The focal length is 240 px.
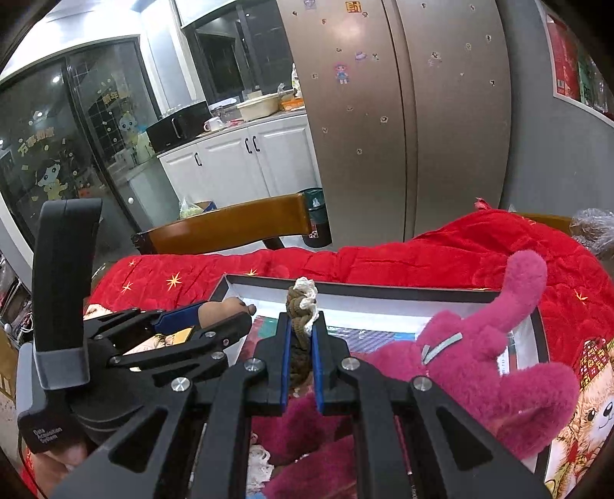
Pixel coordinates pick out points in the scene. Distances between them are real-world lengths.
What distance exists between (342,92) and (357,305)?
85.7cm

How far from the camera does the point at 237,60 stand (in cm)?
132.8

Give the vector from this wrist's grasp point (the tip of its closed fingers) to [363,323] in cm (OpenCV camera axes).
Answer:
(5.5, 2.2, 6.9)

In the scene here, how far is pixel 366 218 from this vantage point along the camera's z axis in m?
1.105

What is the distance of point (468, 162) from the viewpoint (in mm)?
752

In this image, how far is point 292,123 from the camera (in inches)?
48.58

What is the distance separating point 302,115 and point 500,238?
128.6 centimetres

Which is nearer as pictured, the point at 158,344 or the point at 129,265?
the point at 158,344

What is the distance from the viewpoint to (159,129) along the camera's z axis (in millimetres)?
1377

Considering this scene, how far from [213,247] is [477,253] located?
489 mm

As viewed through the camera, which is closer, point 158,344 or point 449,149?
point 158,344

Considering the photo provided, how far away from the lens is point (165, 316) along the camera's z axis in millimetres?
155

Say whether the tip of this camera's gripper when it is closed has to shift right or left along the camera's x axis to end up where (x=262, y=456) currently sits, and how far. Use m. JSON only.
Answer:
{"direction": "left", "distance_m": 0.024}

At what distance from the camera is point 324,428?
114 millimetres

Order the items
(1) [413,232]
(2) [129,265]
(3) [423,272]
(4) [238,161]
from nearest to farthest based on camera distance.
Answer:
(3) [423,272], (2) [129,265], (1) [413,232], (4) [238,161]

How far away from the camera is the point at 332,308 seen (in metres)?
0.212

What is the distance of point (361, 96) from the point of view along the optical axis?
72.3 centimetres

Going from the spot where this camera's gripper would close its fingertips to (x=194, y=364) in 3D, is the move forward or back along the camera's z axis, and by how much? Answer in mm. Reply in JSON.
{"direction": "back", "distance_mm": 32}

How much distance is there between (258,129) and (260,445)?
1.516 m

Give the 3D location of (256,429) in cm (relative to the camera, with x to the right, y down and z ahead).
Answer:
(-2.9, 11.1, 11.9)

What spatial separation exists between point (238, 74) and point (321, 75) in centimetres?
121.2

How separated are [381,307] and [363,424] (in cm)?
15.4

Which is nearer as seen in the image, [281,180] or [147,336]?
[147,336]

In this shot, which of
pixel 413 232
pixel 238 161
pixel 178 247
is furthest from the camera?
pixel 238 161

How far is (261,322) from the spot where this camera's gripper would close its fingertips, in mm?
108

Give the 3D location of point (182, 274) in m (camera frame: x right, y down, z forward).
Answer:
(-0.178, 0.027, 0.321)

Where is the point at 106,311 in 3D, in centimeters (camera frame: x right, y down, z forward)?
(-34.0, 9.7, 29.9)
